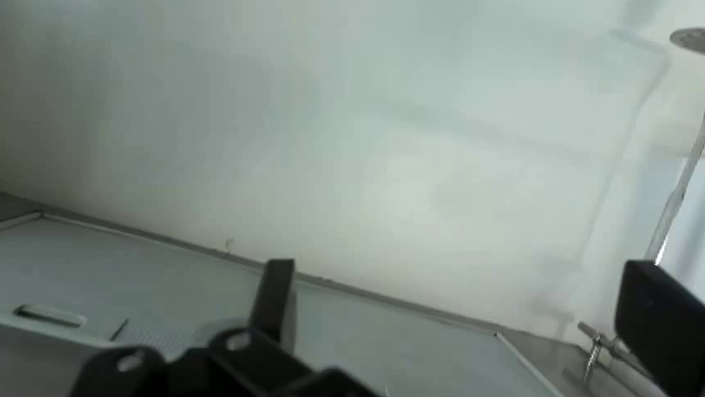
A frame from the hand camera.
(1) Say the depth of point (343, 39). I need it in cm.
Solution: roughly 69.2 centimetres
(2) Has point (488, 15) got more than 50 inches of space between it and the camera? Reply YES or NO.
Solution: NO
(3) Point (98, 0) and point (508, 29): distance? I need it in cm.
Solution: roughly 46.8 centimetres
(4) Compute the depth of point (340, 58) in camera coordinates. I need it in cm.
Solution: roughly 69.4 centimetres
